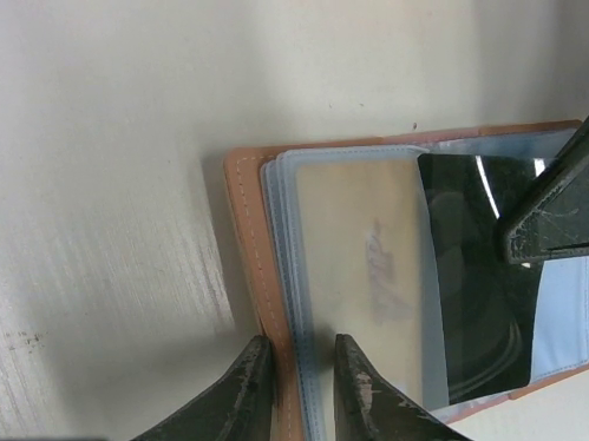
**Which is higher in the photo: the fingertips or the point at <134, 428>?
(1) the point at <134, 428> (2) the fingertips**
2

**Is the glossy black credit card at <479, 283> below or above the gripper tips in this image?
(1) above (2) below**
1

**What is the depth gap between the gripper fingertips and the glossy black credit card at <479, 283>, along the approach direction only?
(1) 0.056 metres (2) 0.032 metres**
2

